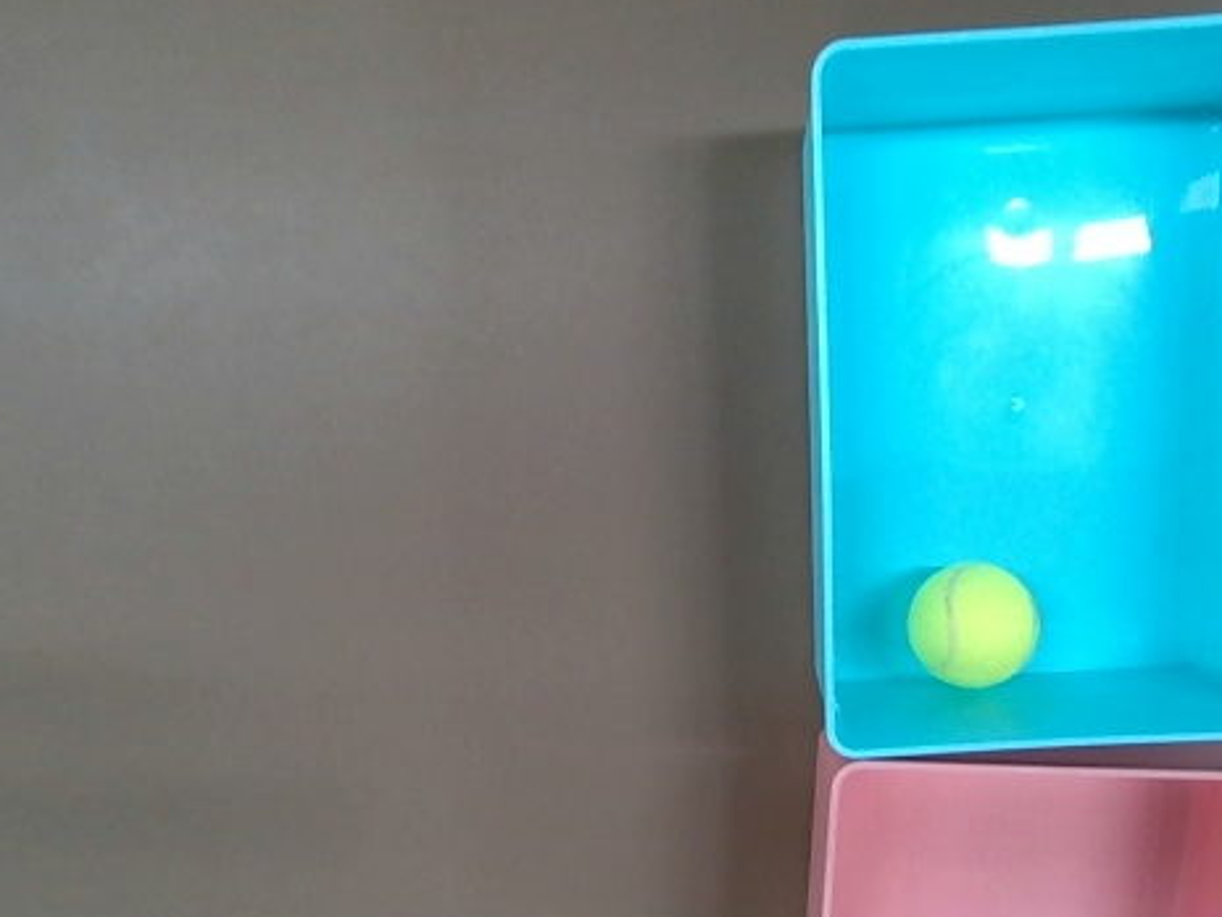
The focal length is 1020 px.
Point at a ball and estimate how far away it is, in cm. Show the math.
Location: (975, 628)
Endpoints: (907, 625), (1038, 625)
Size in the image = 1038 - 907 = 131 px
Physical size: about 6.4 cm
Distance = focal length * physical size / size in the image = 1020 * 6.4 / 131 = 49.8 cm
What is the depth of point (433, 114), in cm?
48.8
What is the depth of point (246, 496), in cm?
52.4
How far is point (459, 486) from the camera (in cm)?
52.3
